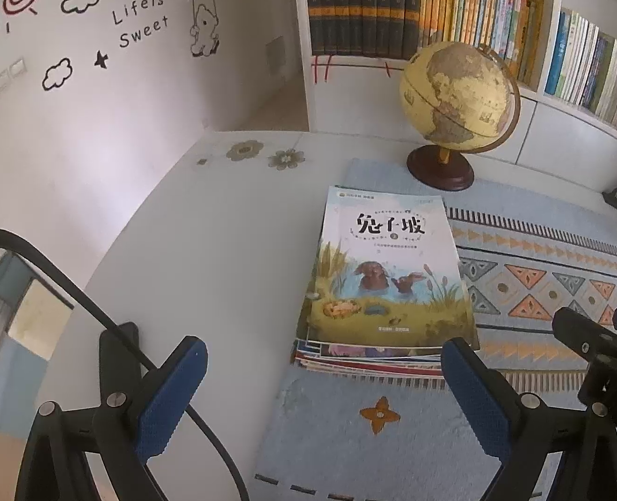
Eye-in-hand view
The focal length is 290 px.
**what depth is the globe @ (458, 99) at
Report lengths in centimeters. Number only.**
31.9

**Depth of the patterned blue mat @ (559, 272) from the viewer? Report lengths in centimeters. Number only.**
33.9

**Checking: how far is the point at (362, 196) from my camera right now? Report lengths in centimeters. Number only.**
39.1

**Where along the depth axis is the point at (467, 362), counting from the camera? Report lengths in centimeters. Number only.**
8.6

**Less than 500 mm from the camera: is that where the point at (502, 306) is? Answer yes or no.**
yes

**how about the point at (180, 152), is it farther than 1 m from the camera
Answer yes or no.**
yes

